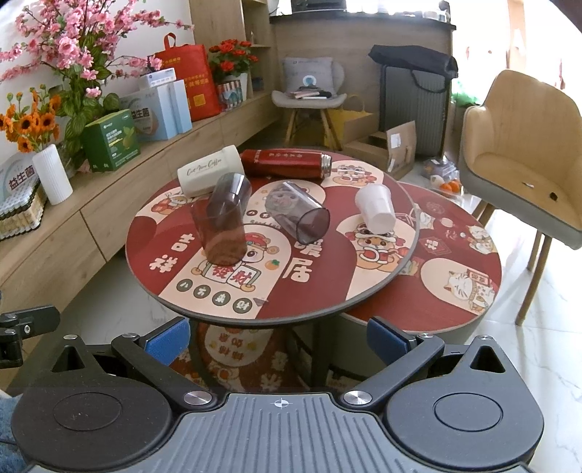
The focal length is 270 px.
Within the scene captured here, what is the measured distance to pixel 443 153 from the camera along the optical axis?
5.358ft

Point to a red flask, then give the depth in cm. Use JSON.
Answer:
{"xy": [287, 162], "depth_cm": 55.3}

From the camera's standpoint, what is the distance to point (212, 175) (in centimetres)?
52.2

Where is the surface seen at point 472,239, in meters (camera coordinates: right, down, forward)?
(0.411, -0.031, 0.480)

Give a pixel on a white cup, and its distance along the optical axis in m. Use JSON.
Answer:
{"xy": [377, 209], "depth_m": 0.392}

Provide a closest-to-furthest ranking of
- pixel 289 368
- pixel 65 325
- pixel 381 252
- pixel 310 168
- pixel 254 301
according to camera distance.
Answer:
pixel 254 301 < pixel 381 252 < pixel 310 168 < pixel 289 368 < pixel 65 325

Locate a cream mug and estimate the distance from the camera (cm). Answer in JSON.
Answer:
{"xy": [211, 175], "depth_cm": 52.0}

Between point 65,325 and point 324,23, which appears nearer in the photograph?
point 65,325

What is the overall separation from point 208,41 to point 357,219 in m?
1.65

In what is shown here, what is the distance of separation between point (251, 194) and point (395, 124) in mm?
1461

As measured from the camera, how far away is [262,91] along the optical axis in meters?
1.74

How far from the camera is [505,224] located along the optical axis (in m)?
1.11

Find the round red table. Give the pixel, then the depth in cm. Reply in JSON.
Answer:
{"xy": [320, 291], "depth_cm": 34.0}

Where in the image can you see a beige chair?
(524, 156)

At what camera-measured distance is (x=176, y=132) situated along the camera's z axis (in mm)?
1006

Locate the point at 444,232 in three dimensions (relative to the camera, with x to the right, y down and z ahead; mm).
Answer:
(345, -44, 501)

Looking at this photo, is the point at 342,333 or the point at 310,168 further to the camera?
the point at 310,168

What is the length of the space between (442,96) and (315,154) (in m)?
1.43

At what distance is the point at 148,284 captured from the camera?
1.208 ft

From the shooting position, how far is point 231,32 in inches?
47.90

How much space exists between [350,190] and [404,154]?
3.672 ft

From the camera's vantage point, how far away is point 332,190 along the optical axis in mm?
539

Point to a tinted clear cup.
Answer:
(222, 233)
